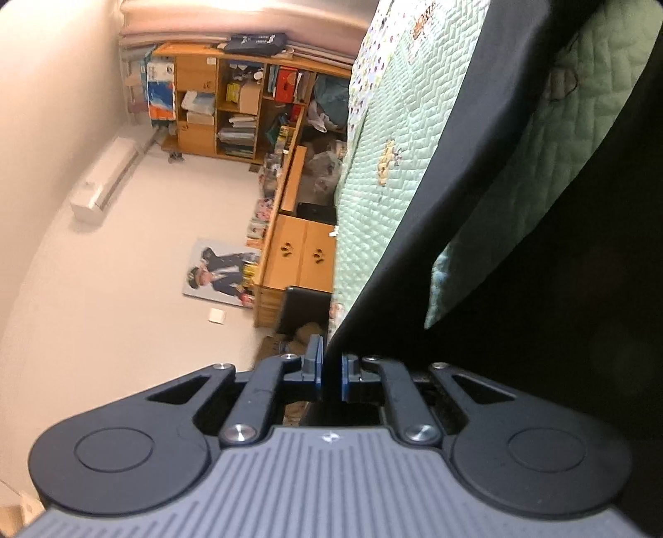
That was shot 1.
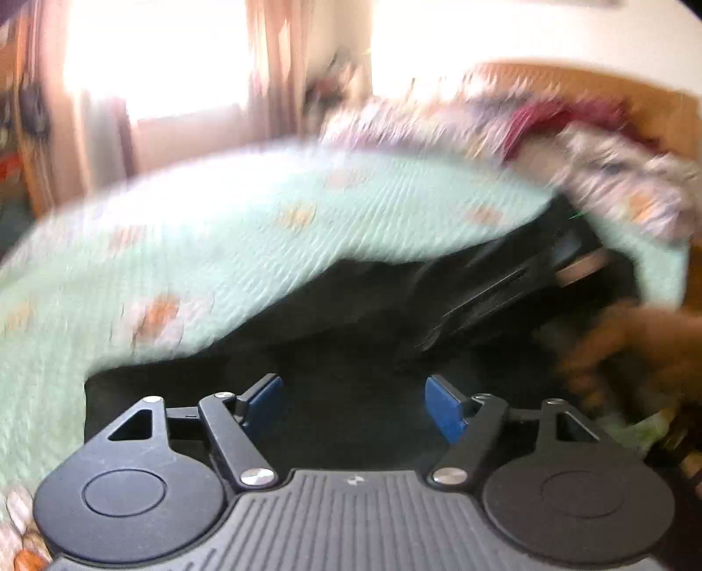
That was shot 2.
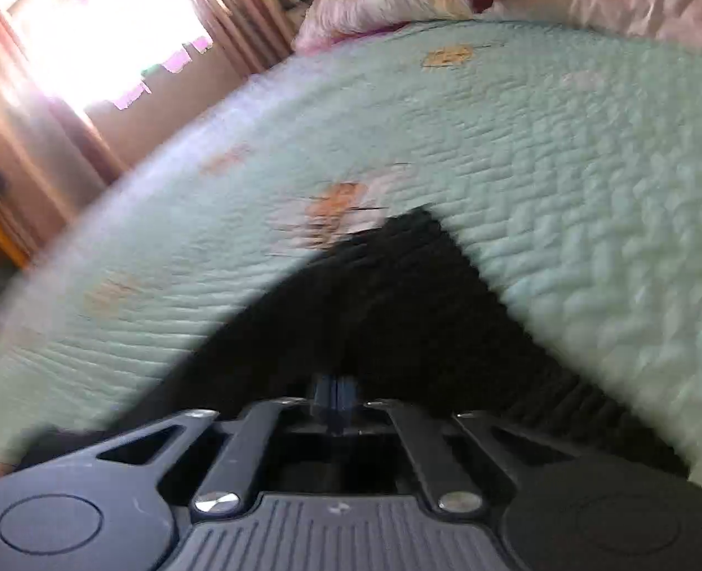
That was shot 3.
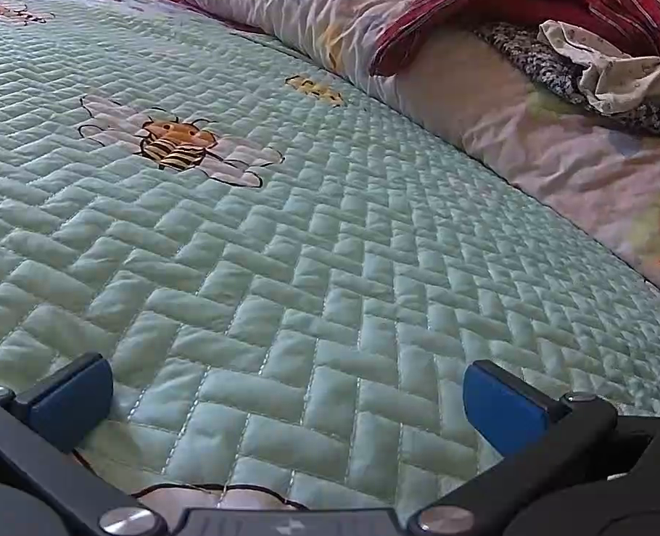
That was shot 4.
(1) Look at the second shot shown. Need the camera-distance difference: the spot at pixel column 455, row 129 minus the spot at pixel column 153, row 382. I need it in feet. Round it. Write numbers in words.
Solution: three feet
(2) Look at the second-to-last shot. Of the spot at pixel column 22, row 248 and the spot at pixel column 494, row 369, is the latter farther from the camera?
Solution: no
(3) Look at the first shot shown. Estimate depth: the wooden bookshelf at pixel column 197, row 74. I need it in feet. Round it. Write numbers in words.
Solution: six feet
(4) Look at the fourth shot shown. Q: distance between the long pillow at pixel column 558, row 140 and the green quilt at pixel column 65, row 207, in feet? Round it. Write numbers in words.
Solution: two feet
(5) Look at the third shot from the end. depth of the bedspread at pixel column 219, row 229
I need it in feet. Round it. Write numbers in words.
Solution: two feet
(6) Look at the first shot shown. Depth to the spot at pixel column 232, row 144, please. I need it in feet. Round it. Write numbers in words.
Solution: eight feet
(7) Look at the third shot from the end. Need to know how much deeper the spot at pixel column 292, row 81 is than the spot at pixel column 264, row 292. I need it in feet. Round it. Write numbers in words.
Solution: six feet
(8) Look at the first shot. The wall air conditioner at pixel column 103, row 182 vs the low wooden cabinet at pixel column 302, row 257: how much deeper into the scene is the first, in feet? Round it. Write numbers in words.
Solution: one foot
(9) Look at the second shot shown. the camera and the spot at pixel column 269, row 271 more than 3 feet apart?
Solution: no
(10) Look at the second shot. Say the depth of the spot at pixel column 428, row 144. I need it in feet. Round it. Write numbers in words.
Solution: four feet
